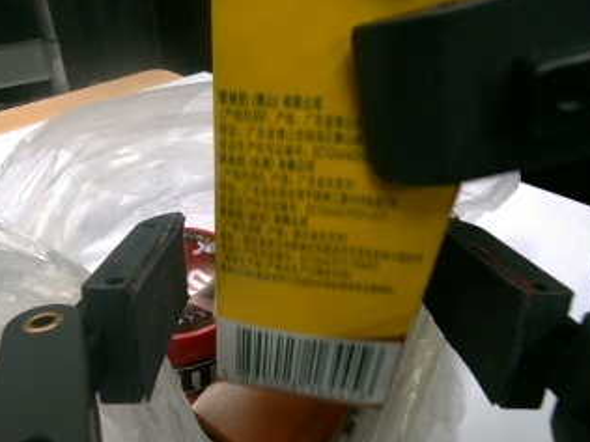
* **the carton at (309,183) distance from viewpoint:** 5.7 cm
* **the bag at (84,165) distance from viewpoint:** 22.1 cm
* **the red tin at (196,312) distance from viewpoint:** 15.1 cm
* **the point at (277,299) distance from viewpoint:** 6.7 cm
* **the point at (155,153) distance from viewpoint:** 24.9 cm
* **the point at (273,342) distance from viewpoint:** 7.2 cm
